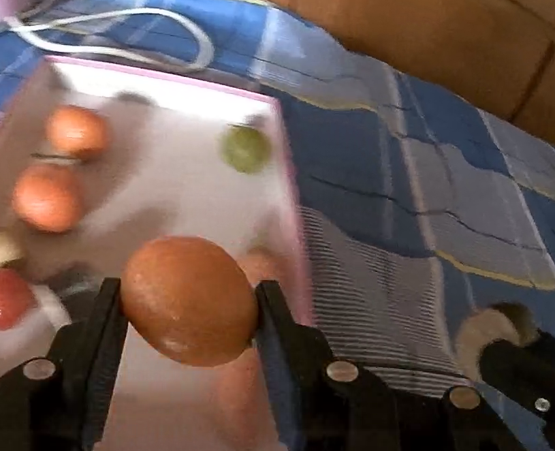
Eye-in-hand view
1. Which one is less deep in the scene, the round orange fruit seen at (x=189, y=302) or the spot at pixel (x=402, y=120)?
The round orange fruit seen at (x=189, y=302).
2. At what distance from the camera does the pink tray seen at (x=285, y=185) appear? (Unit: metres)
About 0.265 m from the camera.
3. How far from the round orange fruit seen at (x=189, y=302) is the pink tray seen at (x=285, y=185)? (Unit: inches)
approx 6.8 in
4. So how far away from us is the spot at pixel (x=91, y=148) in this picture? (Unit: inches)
Depth: 9.4 in.
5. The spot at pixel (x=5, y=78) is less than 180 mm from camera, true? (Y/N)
N
